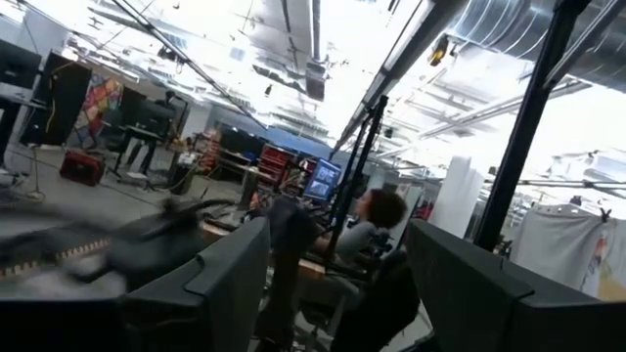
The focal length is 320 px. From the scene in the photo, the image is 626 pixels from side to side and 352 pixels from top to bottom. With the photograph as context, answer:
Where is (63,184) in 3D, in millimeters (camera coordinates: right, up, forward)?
(-3485, -79, 4330)

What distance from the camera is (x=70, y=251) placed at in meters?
2.77

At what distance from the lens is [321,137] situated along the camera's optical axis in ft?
18.57

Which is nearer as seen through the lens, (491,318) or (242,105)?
(491,318)

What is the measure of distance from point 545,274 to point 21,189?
5.55m

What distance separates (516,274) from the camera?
0.219 ft

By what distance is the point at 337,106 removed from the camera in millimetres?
5605

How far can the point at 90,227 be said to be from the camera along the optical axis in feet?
11.11

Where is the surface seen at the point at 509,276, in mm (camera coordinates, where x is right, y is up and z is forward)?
(41, -21, 66)

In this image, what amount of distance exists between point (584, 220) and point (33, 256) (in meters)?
4.44

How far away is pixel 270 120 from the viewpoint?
564.7 centimetres

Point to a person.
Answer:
(367, 230)

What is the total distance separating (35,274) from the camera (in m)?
2.30

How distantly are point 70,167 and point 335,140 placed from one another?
415.0cm

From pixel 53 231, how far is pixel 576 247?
4648mm

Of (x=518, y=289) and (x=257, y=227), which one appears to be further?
(x=257, y=227)

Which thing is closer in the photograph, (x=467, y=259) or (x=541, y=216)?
(x=467, y=259)

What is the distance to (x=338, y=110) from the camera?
5.60 m
